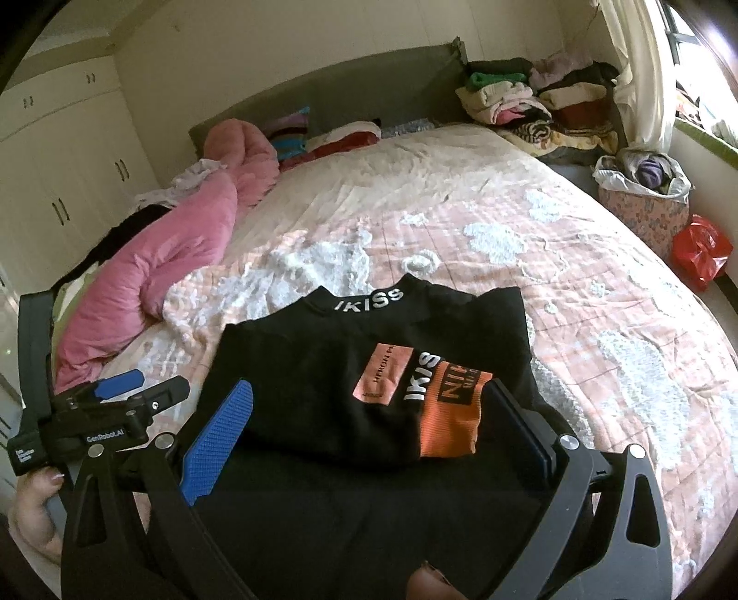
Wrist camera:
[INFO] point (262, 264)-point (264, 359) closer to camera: Point (264, 359).
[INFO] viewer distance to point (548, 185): 21 inches.
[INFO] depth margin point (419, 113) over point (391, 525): 54 inches.
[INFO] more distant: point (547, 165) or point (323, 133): Point (323, 133).
